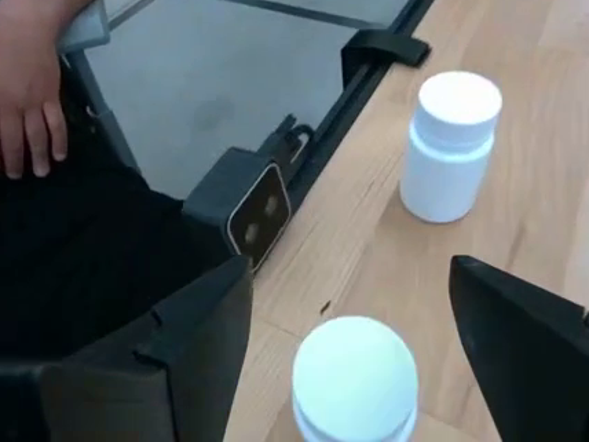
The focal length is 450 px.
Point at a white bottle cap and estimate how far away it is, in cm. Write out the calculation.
Location: (354, 368)
Edges: (293, 379), (416, 379)
Span in the image = 416 - 293 = 123 px
Actual span ≈ 3.3 cm
Depth = focal length · actual span / span in the image = 450 · 3.3 / 123 = 12.1 cm
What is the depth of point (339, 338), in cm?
12.9
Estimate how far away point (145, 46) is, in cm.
189.8
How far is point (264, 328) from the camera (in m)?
0.207
